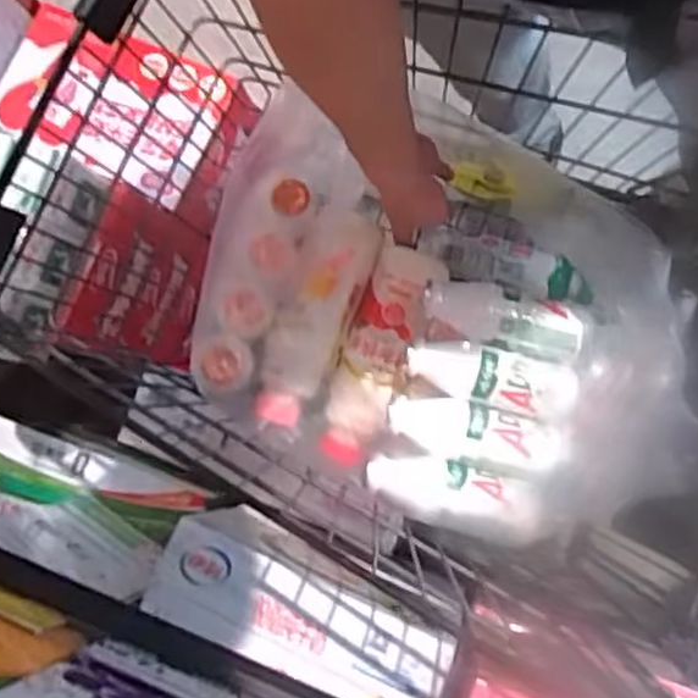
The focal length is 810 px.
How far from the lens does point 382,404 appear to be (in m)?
0.708

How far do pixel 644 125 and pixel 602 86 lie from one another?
0.193 ft

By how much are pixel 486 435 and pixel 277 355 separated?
192mm

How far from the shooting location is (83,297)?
839 millimetres

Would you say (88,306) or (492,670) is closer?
(492,670)

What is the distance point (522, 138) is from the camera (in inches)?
27.69

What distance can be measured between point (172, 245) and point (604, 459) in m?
0.585

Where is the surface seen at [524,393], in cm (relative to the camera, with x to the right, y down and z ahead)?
(14.3, 3.5, 64.6)

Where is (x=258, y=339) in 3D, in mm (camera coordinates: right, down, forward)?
(-76, -10, 715)

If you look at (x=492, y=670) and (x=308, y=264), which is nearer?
(x=492, y=670)

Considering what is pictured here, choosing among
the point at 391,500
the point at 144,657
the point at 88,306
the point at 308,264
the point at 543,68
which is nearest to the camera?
the point at 144,657

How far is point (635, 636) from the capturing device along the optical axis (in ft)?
1.975

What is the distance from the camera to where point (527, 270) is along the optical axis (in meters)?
0.754

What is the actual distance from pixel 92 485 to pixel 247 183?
16.20 inches

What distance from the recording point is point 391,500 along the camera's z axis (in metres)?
0.646

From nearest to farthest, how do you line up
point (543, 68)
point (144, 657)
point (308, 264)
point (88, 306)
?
point (144, 657), point (543, 68), point (308, 264), point (88, 306)

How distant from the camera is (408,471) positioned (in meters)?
0.646

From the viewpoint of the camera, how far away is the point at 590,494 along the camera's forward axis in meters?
0.648

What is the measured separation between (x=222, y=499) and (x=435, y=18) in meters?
0.569

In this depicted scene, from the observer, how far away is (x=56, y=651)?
50.1 cm

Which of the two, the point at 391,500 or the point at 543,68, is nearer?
the point at 543,68

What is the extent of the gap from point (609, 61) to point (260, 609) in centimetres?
53.0

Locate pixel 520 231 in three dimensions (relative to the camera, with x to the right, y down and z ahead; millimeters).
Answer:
(179, -123, 813)
